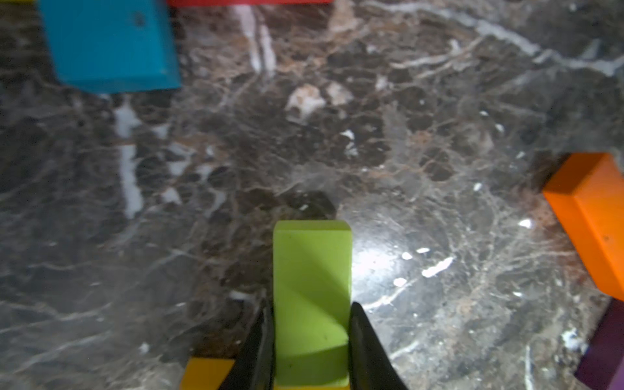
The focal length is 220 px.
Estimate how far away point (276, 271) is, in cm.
8.2
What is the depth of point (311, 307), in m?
0.083
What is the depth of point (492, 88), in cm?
10.6
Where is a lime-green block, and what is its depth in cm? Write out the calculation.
Position in the image: (313, 245)
Opposite edges: (274, 303), (350, 303)
Size in pixels = 350 - 274 = 76 px
Real size ~ 2.9 cm
Depth = focal length * real size / size in pixels = 220 * 2.9 / 76 = 8.4 cm
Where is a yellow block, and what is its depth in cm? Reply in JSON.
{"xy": [206, 371], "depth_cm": 9.3}
